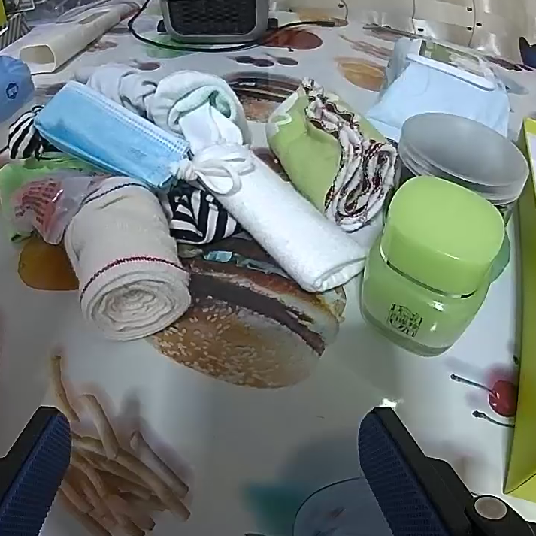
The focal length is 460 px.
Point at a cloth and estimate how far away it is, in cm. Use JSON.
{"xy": [119, 246], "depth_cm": 18.1}
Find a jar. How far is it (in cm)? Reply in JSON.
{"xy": [428, 270], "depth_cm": 15.6}
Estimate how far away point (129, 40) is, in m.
0.50
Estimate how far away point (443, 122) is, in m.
0.21
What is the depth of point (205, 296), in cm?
22.0
